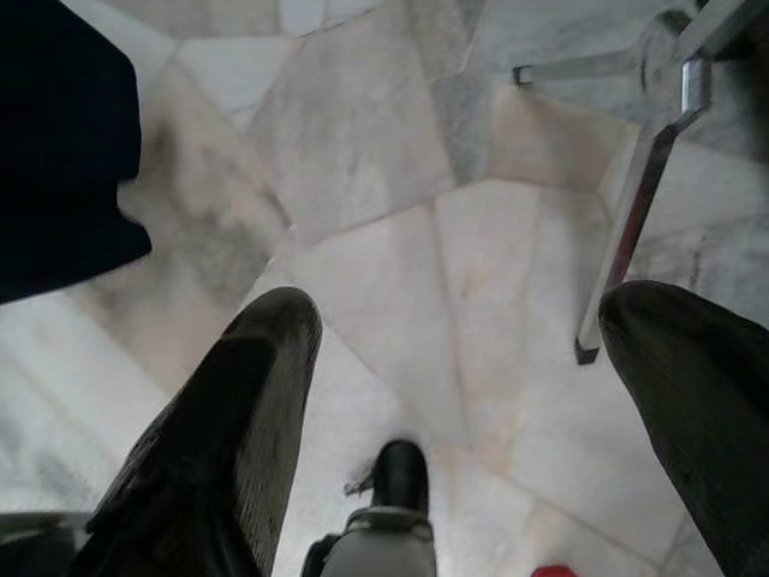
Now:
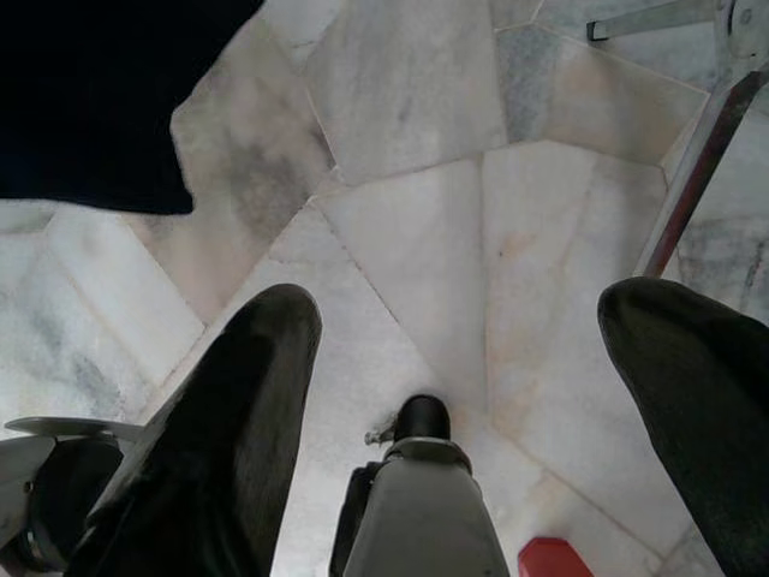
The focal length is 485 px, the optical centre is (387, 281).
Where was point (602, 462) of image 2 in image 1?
[589, 482]
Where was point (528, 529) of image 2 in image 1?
[529, 561]
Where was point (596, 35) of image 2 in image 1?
[522, 79]
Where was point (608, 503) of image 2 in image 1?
[600, 521]
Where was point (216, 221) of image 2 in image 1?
[176, 294]
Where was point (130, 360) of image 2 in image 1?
[99, 450]
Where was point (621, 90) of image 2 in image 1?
[553, 126]
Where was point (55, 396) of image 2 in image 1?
[17, 502]
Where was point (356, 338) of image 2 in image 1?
[333, 394]
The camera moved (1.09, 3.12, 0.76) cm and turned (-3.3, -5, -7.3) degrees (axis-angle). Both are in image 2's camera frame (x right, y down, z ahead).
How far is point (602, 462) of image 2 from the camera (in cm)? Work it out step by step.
Same point in image 1: (589, 482)
Lens distortion: small
With the camera's turn undone = (589, 482) rotated by (3.3, 5, 7.3) degrees = (609, 484)
Shift in y = 484 - 462 = 22 px
Pixels from centre = 484 - 281 = 203 px
Depth = (focal length * move down - pixels from centre * move ahead) / shift = (485 * 3.12 - 203 * 0.76) / 22 = (1513.2 - 154.28) / 22 = 1358.92 / 22 = 61.8 cm
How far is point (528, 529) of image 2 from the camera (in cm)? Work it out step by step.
Same point in image 1: (529, 561)
Lens distortion: small
With the camera's turn undone = (529, 561) rotated by (3.3, 5, 7.3) degrees = (535, 550)
Shift in y = 550 - 529 = 21 px
Pixels from centre = 550 - 281 = 269 px
Depth = (focal length * move down - pixels from centre * move ahead) / shift = (485 * 3.12 - 269 * 0.76) / 21 = (1513.2 - 204.44) / 21 = 1308.76 / 21 = 62.3 cm
